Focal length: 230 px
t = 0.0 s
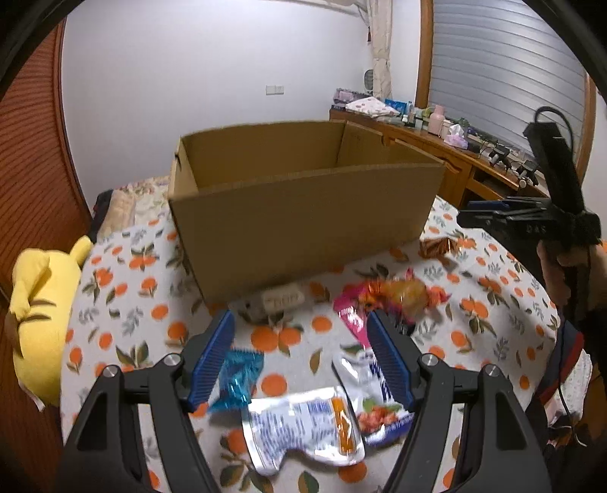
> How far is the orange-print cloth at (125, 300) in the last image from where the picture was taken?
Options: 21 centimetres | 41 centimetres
21 centimetres
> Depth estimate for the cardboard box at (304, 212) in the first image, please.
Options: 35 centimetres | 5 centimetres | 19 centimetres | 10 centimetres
19 centimetres
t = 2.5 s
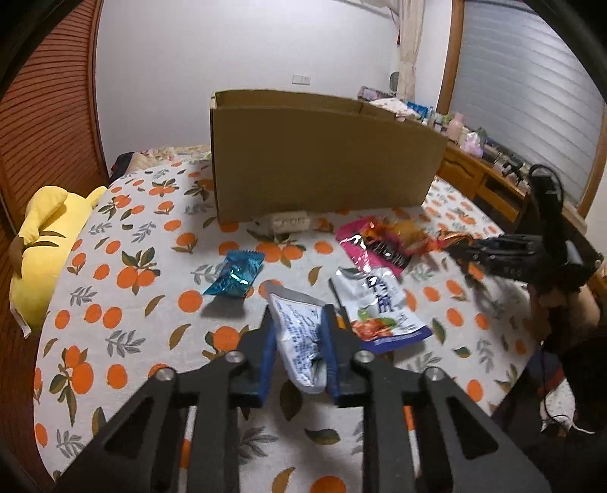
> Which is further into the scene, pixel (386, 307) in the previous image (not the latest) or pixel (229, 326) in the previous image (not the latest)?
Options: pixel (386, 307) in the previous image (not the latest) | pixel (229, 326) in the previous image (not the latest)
pixel (386, 307) in the previous image (not the latest)
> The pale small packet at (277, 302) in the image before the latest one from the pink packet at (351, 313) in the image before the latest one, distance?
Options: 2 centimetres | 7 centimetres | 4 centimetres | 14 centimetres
7 centimetres
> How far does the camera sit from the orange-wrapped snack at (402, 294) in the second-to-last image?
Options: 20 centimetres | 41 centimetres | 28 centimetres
20 centimetres
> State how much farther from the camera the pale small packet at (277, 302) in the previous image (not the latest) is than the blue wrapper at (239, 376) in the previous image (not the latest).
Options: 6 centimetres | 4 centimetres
6 centimetres
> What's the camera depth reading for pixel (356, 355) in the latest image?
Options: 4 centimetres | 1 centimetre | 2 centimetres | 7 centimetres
7 centimetres
